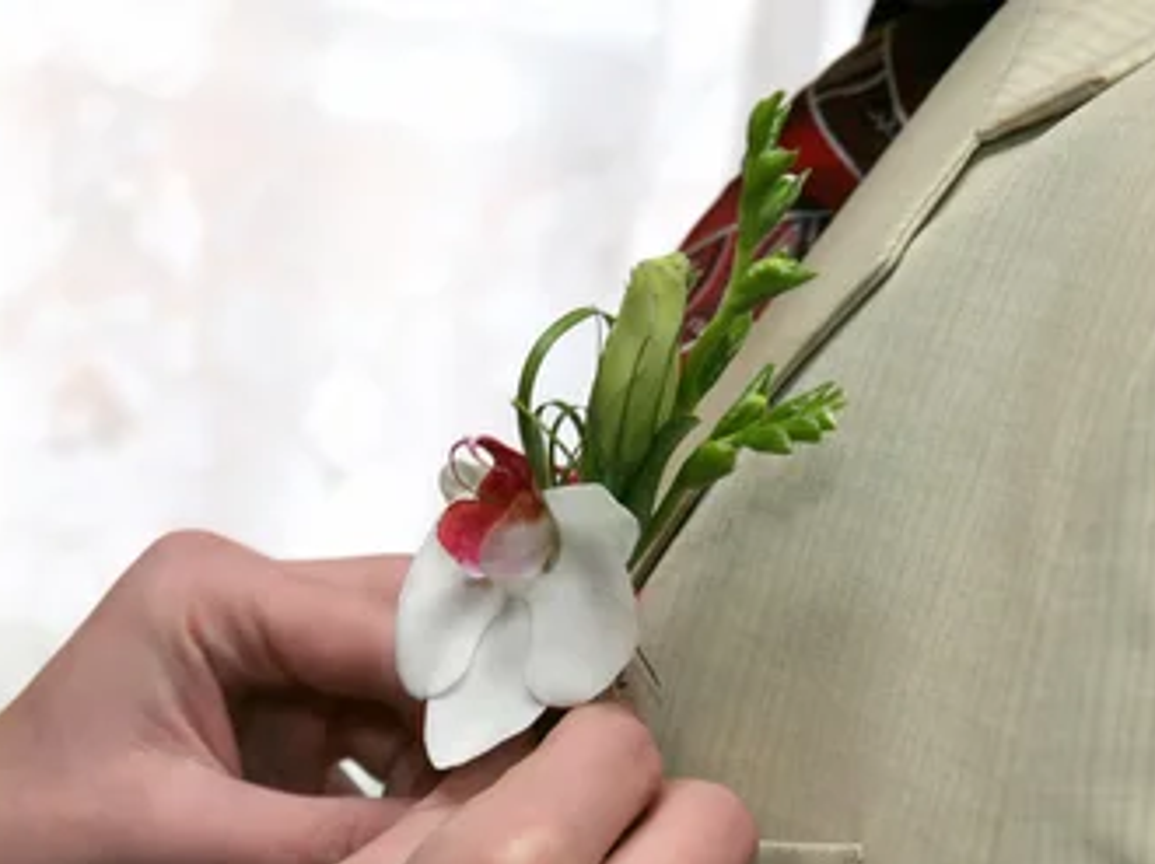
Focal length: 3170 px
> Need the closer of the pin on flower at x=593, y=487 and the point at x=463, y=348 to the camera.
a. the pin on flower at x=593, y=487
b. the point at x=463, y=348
a
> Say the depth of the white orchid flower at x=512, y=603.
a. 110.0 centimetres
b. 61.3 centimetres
b
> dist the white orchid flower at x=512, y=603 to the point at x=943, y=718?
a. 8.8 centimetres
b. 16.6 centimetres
a
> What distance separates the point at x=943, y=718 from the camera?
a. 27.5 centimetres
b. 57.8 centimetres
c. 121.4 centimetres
b
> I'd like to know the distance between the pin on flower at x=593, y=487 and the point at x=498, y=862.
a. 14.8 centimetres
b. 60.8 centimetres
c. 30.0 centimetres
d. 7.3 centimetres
d
